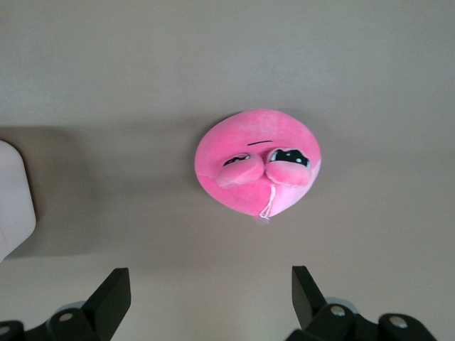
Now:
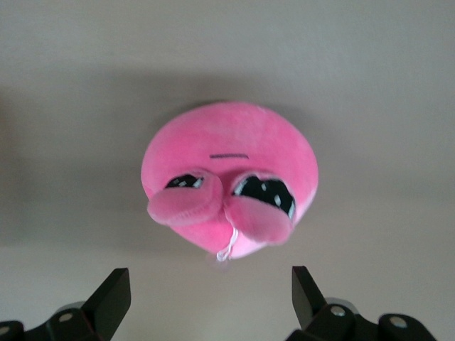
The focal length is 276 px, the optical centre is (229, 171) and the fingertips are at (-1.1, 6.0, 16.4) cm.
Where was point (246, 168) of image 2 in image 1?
[273, 147]
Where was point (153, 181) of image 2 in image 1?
[209, 169]
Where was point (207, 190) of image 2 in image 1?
[256, 159]
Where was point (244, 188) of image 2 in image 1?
[277, 156]
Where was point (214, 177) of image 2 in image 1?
[255, 154]
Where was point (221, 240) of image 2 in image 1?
[263, 199]
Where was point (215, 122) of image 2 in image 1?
[245, 123]
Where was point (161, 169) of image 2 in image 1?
[214, 159]
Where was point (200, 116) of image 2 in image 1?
[233, 121]
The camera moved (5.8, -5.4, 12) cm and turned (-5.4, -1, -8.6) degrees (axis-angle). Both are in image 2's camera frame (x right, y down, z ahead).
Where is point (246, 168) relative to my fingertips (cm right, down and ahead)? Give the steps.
In image 1: (273, 147)
Lens distortion: small
With the camera's turn undone = (273, 147) rotated by (5.4, 1, 8.6) degrees = (284, 128)
Parallax in y = 128 - 168 = -40 px
Pixels from centre = 128 - 171 = -43 px
Depth = (focal length · move down - pixels from centre · move ahead) / parallax = (276 · (-5.4) - (-43) · 12) / (-40) = (-1490.4 - (-516)) / (-40) = -974.4 / (-40) = 24.4 cm
Right of the camera = (x - centre x) · depth / focal length = (246 - 229) · 24.4 / 276 = 1.5 cm
Down from the camera = (y - centre y) · depth / focal length = (168 - 171) · 24.4 / 276 = -0.3 cm
From the fingertips = (right, down, depth) - fingertips = (1.5, -0.3, 24.4) - (-1.1, 6.0, 16.4) = (2.6, -6.3, 8.0) cm
Between the fingers? no
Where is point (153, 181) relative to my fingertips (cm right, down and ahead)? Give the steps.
In image 1: (209, 169)
Lens distortion: small
With the camera's turn undone = (209, 169) rotated by (5.4, 1, 8.6) degrees = (216, 140)
Parallax in x = 216 - 153 = 63 px
Pixels from centre = 216 - 229 = -13 px
Depth = (focal length · move right - pixels from centre · move ahead) / parallax = (276 · 5.8 - (-13) · 12) / 63 = (1600.8 - (-156)) / 63 = 1756.8 / 63 = 27.9 cm
Right of the camera = (x - centre x) · depth / focal length = (153 - 229) · 27.9 / 276 = -7.7 cm
Down from the camera = (y - centre y) · depth / focal length = (181 - 171) · 27.9 / 276 = 1.0 cm
From the fingertips = (right, down, depth) - fingertips = (-7.7, 1.0, 27.9) - (-1.1, 6.0, 16.4) = (-6.6, -5.0, 11.5) cm
Between the fingers? no
